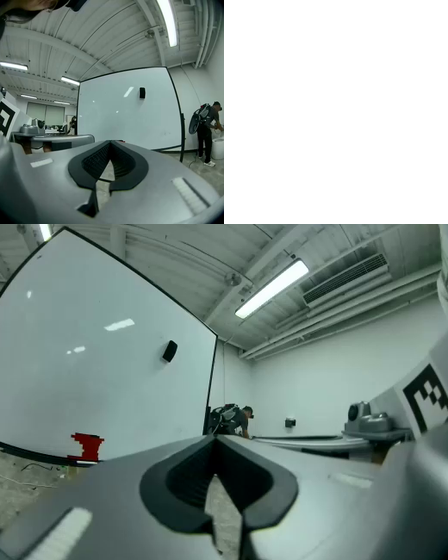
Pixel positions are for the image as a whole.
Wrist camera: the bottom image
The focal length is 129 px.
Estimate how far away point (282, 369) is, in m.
2.354
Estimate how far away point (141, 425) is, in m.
0.477
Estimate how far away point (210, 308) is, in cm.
206.3
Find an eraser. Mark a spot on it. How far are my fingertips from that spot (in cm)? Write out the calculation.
Where the fingertips would meet: at (225, 433), depth ~ 11.0 cm
Eraser: at (168, 352), depth ~ 60.1 cm
Ahead = object depth - fingertip depth = 60.1 - 11.0 = 49.1 cm
Right of the fingertips ~ -23.9 cm
Down from the fingertips ~ -16.0 cm
Distance = sqrt(ahead**2 + right**2 + down**2) = sqrt(49.1**2 + (-23.9)**2 + (-16.0)**2) = 56.9 cm
